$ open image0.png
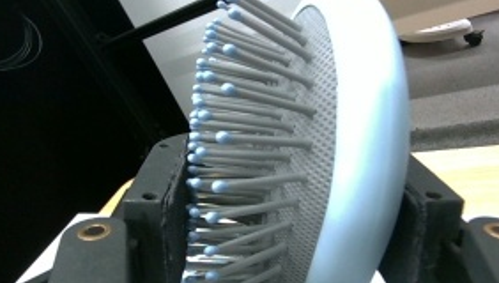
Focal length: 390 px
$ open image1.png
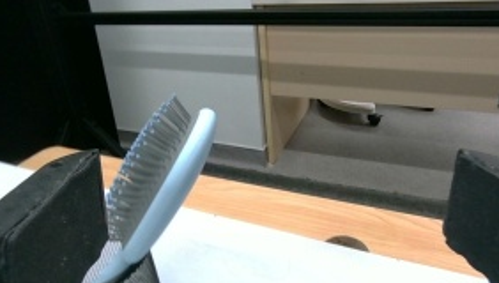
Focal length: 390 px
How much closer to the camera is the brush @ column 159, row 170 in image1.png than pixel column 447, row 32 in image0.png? 1.38 m.
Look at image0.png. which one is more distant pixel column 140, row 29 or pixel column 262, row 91 Pixel column 140, row 29.
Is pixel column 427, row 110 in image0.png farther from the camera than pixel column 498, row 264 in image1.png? Yes.
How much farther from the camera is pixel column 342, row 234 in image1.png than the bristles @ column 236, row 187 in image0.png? 0.36 m.
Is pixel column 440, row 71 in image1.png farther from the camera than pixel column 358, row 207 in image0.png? Yes.
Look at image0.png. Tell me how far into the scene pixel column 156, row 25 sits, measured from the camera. 1.18 m.
